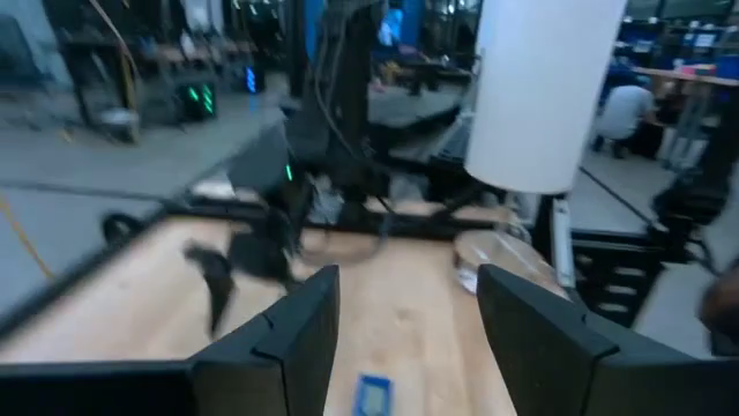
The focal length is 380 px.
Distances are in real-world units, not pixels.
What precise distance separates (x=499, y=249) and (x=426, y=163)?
1.069ft

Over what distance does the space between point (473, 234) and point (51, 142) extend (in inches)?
172.35

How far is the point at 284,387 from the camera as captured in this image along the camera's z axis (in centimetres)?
6.1

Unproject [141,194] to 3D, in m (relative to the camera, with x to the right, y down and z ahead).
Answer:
(-1.669, -0.125, 2.682)

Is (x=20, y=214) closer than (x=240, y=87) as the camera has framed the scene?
Yes

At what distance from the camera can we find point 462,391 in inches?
16.35

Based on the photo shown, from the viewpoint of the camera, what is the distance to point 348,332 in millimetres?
484

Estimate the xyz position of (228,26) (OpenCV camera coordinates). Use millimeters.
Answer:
(-2020, -2599, 5189)

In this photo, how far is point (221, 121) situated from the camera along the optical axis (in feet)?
15.29

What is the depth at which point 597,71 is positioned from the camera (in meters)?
0.45

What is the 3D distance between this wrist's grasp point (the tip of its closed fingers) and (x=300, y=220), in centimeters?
34.5

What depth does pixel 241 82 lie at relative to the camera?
18.606 feet

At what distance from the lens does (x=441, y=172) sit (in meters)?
0.87

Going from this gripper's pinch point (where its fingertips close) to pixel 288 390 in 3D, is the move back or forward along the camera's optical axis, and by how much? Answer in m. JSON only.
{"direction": "back", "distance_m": 0.047}

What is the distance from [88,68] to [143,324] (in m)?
4.44

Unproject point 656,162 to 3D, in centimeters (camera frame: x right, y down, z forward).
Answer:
(297.4, -52.1, 387.9)

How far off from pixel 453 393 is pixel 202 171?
10.465 ft

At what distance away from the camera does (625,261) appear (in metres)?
0.69

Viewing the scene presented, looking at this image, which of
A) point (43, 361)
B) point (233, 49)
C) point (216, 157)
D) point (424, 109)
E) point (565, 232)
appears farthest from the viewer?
point (233, 49)

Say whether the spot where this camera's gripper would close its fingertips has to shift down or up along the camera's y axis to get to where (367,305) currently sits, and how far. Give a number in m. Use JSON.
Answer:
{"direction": "down", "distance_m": 0.114}

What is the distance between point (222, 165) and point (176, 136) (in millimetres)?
1212

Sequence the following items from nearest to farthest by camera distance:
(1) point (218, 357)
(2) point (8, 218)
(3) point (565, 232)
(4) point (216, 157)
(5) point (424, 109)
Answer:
(1) point (218, 357) → (3) point (565, 232) → (5) point (424, 109) → (2) point (8, 218) → (4) point (216, 157)

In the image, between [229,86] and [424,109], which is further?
[229,86]

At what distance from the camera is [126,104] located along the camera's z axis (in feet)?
13.05

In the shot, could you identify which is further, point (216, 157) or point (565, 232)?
point (216, 157)

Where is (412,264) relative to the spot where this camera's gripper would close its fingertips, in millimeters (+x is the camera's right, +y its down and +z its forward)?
(58, 69, 530)

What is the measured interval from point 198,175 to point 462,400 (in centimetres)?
312.2
